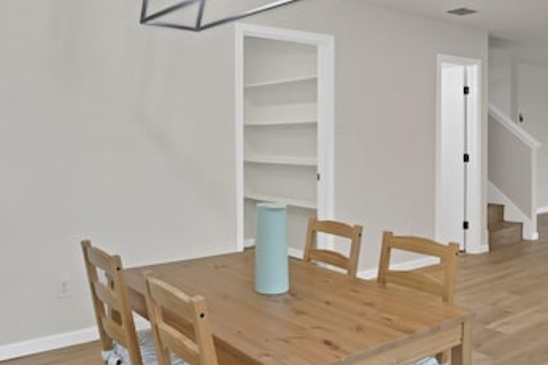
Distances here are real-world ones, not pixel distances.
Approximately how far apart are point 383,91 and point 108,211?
2727 mm

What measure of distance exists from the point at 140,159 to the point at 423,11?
3042 mm

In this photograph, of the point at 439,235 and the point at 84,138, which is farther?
the point at 439,235

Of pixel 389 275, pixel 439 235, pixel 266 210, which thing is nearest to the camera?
pixel 266 210

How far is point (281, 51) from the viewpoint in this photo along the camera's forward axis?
5922 mm

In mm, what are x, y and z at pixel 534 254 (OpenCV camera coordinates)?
(2820, 776, 6220)

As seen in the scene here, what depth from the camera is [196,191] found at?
13.5 feet

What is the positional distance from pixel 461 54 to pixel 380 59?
1245mm

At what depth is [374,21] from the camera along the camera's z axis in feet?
16.7

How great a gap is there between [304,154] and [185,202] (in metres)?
2.01

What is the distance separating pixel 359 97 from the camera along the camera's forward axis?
5033 mm

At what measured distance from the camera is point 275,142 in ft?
20.3

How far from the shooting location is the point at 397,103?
533cm

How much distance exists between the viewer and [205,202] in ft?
13.6

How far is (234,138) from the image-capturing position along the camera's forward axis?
167 inches

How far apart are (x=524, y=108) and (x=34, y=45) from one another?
7.80m

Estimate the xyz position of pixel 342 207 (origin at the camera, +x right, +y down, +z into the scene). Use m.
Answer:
(0.59, 0.21, 4.96)

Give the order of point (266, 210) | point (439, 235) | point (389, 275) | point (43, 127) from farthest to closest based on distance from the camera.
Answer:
point (439, 235) > point (43, 127) > point (389, 275) > point (266, 210)

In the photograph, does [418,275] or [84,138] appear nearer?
[418,275]

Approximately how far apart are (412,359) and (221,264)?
111 cm

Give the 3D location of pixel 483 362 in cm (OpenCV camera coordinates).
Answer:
(120, 103, 333)

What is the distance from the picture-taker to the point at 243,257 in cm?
276

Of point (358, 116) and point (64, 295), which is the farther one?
point (358, 116)
